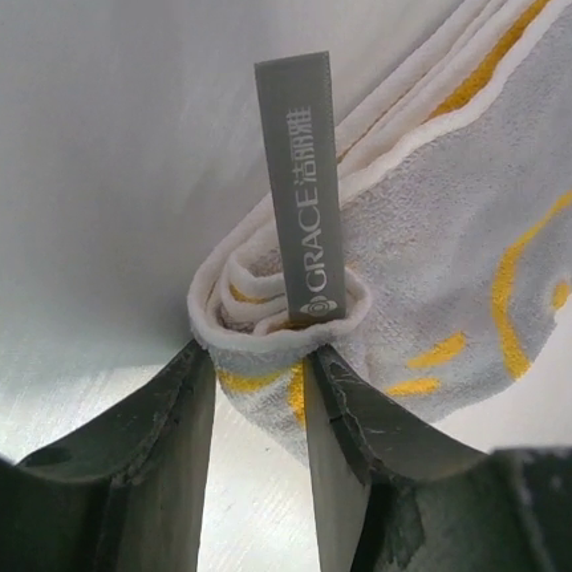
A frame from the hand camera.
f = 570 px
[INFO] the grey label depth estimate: 9.9 cm.
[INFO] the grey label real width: 1.3 cm.
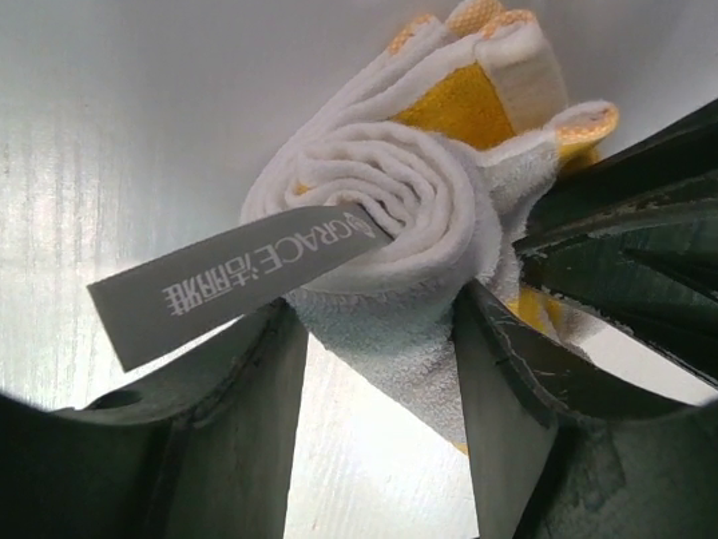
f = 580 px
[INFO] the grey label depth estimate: 9.5 cm.
